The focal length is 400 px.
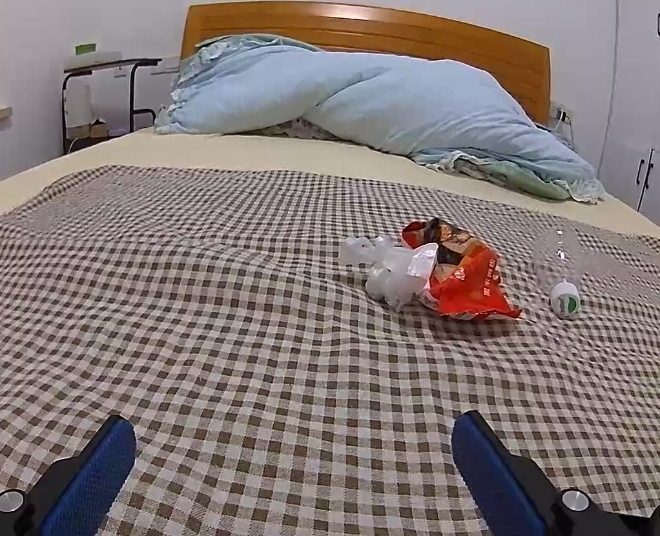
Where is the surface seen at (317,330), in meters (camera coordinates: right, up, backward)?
(-0.009, -0.043, -0.272)

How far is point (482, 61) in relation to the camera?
60.12 inches

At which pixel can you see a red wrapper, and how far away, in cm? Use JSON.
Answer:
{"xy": [468, 279], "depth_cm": 29.1}

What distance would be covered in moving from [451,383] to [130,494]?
0.19 m

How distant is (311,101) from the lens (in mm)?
1161

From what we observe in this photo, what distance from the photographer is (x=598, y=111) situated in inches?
63.06

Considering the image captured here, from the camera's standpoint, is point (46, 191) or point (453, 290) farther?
point (46, 191)

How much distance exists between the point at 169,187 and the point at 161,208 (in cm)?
10.5

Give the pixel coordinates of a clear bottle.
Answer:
(559, 274)

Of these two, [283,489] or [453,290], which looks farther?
[453,290]

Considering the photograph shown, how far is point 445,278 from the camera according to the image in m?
0.29

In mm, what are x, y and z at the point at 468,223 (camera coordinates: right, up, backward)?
(197, 66, -542)

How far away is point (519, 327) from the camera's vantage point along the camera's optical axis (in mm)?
299

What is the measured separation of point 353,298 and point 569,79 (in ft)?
6.54

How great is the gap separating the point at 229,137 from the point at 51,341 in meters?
1.03

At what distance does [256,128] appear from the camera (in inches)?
47.32

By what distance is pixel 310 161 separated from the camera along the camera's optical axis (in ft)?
2.84

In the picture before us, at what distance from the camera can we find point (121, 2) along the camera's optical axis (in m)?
1.46

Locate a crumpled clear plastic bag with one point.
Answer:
(391, 274)

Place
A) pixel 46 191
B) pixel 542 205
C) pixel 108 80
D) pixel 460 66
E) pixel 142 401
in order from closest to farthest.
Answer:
pixel 142 401 < pixel 46 191 < pixel 542 205 < pixel 460 66 < pixel 108 80
